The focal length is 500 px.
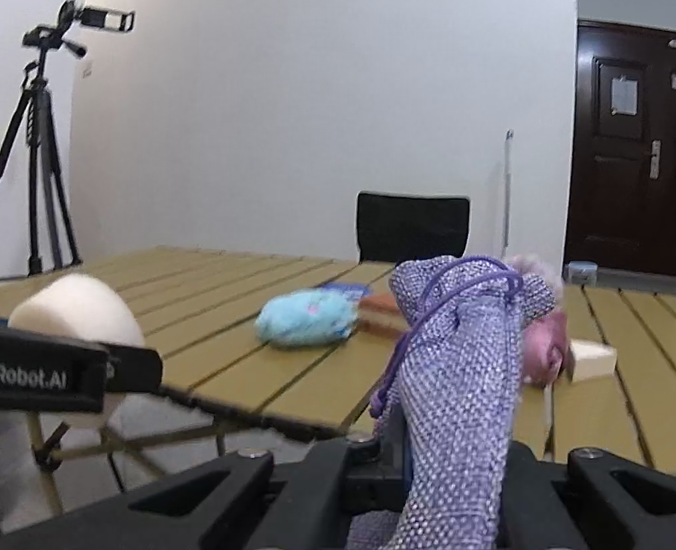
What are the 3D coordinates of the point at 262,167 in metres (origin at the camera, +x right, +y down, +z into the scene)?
(-0.350, -0.484, 2.215)

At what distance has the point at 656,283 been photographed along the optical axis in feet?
10.798

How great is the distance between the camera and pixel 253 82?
2176mm

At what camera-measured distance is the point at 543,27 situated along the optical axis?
1663 mm

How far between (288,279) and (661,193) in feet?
12.769

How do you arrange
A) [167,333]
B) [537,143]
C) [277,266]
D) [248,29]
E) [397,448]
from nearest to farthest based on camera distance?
[397,448] → [167,333] → [277,266] → [537,143] → [248,29]

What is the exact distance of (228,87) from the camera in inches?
87.77

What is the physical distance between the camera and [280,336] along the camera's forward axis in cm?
40.5

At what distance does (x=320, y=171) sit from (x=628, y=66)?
120.46 inches

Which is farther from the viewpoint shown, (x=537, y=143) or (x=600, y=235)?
(x=600, y=235)

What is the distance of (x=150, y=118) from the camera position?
8.025ft

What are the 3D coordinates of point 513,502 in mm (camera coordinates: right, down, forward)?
(27, 36, 69)

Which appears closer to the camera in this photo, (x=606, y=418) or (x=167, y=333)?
(x=606, y=418)

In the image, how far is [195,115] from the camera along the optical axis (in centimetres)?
232.4

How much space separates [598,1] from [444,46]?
2.754m

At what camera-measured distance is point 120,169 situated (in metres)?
2.580
